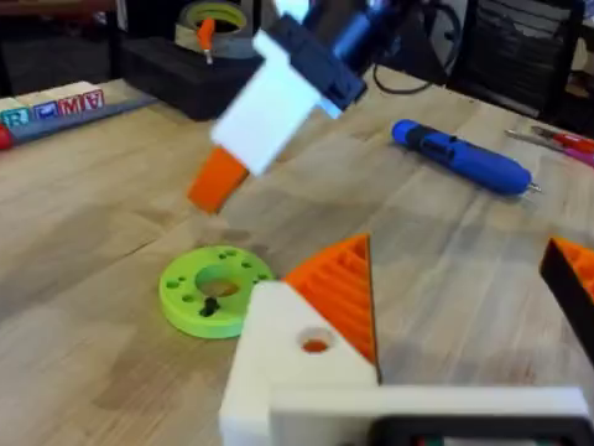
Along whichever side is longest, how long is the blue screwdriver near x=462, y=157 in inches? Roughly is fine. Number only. 8
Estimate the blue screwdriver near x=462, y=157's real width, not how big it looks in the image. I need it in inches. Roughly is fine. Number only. 2
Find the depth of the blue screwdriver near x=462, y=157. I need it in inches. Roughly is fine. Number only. 24
